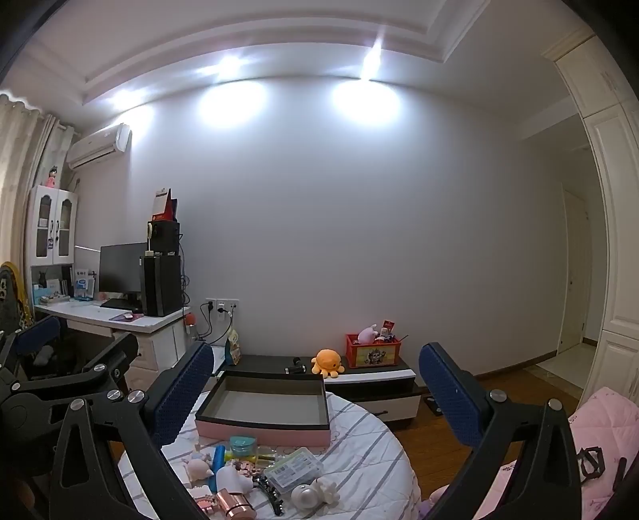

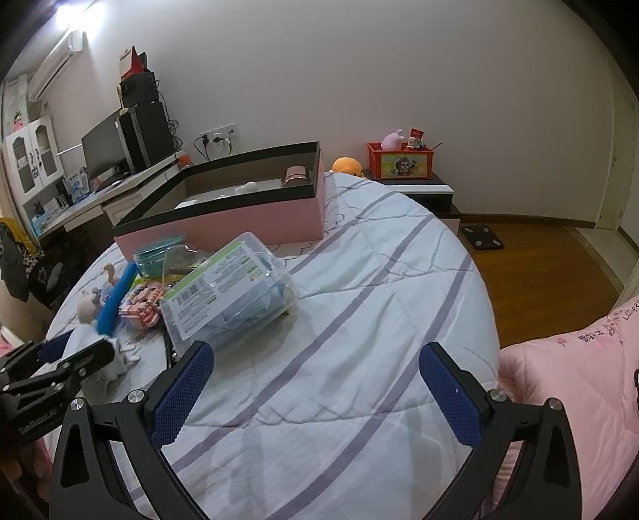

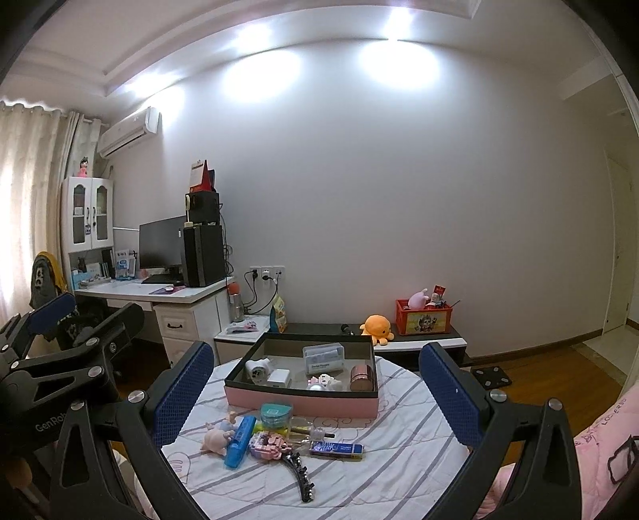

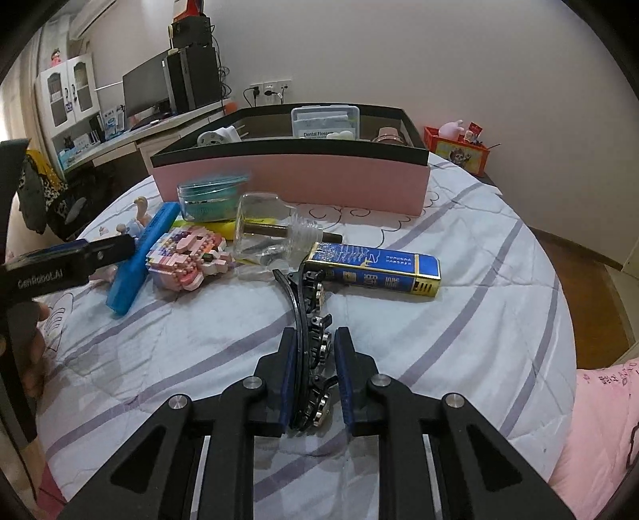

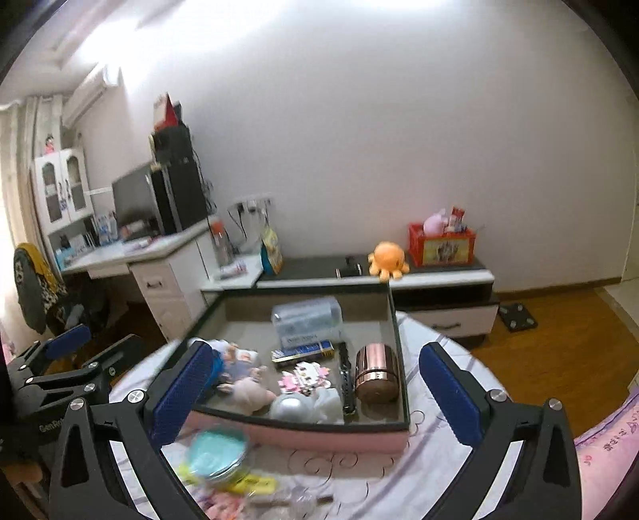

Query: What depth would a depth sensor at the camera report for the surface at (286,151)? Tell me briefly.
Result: It's about 3.9 ft away.
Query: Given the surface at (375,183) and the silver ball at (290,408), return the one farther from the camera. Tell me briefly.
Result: The surface at (375,183) is more distant.
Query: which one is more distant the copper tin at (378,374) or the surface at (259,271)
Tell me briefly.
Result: The surface at (259,271) is the more distant one.
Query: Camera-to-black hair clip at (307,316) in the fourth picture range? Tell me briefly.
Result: About 0.4 ft from the camera.
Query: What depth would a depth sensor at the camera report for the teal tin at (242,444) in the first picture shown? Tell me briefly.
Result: 1.2 ft.
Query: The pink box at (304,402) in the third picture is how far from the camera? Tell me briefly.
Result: 1.3 ft from the camera.
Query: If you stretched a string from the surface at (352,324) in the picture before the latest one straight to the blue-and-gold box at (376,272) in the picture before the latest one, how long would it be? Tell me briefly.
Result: Approximately 0.1 ft.
